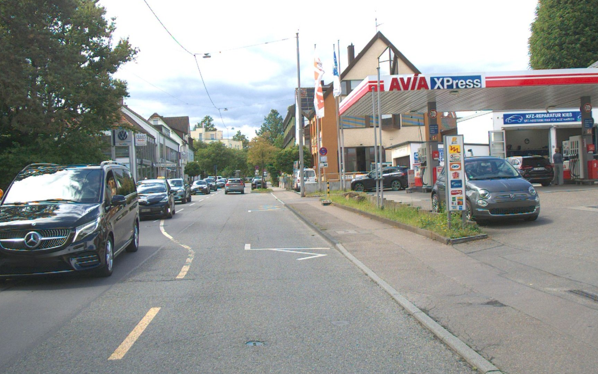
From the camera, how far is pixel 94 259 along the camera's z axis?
8861mm

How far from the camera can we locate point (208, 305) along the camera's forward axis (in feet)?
23.1

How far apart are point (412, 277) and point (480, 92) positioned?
53.6 feet

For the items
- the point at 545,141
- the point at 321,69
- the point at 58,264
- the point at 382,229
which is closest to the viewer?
the point at 58,264

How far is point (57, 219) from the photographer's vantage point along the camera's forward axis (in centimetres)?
850

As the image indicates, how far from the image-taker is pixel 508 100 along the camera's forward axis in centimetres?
2601

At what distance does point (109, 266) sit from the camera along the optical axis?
9.13 meters

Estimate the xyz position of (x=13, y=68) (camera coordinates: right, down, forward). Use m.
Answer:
(-12.13, -4.79, 23.61)

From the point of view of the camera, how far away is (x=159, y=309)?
681 cm

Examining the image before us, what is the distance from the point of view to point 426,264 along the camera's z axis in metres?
9.56

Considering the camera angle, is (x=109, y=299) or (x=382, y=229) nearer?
(x=109, y=299)

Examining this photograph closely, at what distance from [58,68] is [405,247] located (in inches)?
634

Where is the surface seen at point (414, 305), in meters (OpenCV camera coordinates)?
(1.40, 1.36, 6.85)

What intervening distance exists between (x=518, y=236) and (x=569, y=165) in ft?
59.6

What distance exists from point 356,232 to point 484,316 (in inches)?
331

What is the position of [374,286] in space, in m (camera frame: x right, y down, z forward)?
(1.11, 1.38, 8.24)

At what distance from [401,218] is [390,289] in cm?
757

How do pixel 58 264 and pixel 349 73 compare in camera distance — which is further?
pixel 349 73

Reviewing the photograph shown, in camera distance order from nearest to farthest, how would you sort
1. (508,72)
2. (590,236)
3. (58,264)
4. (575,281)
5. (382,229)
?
(575,281)
(58,264)
(590,236)
(382,229)
(508,72)

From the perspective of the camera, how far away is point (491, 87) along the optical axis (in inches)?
868

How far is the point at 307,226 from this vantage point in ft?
60.1

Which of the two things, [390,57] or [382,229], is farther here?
[390,57]

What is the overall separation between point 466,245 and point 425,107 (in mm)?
16586
